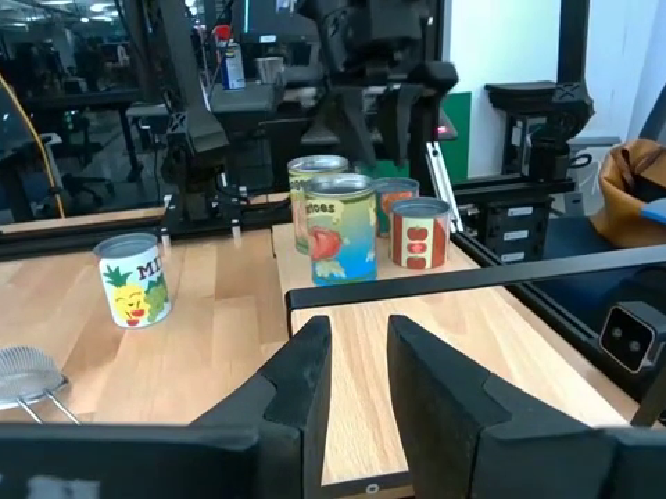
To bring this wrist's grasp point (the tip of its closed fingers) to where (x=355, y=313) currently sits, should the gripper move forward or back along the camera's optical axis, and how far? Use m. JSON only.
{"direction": "forward", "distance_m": 0.290}

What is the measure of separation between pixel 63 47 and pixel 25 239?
119.45 inches

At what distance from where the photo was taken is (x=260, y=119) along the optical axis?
1.04 m

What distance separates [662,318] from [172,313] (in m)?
0.46

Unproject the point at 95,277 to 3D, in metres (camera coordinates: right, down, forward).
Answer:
(-0.319, 0.038, 0.585)

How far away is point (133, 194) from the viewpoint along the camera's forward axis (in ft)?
11.26

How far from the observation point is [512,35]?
3.18 m

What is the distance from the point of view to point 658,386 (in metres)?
0.26

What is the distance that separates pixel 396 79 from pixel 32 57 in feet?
11.38

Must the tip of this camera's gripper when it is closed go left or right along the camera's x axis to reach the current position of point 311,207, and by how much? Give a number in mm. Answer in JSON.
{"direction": "left", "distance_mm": 26}

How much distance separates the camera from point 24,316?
19.80 inches

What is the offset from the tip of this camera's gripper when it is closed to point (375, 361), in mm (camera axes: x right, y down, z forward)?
(26, 64, 231)

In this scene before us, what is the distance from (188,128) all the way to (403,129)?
32.5 centimetres

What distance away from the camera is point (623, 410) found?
35.1 cm

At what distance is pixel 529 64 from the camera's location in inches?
128.17

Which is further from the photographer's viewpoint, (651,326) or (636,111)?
(636,111)

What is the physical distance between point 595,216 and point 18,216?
2.29m

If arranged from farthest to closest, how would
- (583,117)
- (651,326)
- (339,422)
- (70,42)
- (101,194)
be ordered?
(101,194), (70,42), (583,117), (651,326), (339,422)

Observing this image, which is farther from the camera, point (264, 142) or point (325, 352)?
point (264, 142)

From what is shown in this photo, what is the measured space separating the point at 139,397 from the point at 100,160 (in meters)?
3.56

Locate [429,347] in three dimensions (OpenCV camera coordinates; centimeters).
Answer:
(1.8, 1.9, 8.6)

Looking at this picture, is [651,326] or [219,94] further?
[219,94]

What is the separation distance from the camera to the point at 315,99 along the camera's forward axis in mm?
428

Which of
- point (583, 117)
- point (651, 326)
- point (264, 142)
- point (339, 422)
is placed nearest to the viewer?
point (339, 422)

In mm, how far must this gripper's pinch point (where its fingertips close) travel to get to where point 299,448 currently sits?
56

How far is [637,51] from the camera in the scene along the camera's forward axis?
117.28 inches

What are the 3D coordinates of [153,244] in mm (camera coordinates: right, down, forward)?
(-191, -5, 467)
